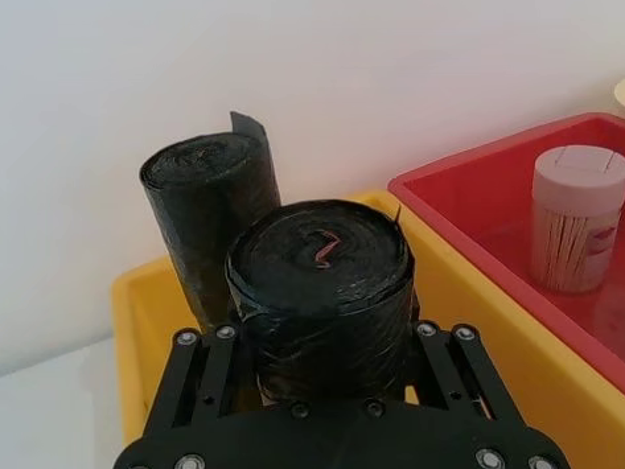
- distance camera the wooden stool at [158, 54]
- not in the image
